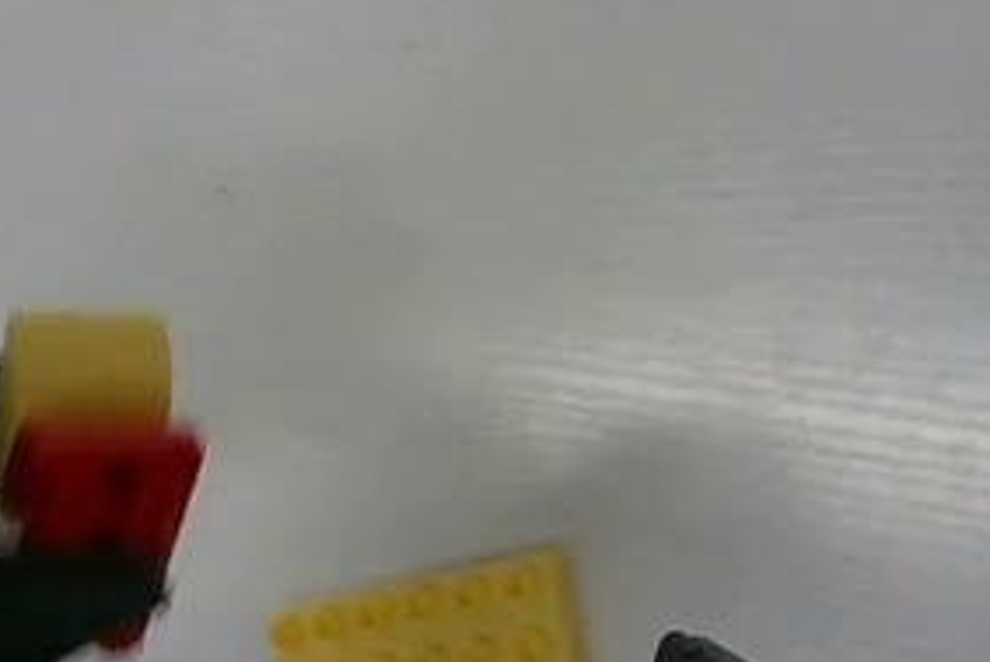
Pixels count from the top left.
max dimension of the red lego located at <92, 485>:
36mm
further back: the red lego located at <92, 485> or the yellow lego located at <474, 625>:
the yellow lego
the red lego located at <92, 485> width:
25mm
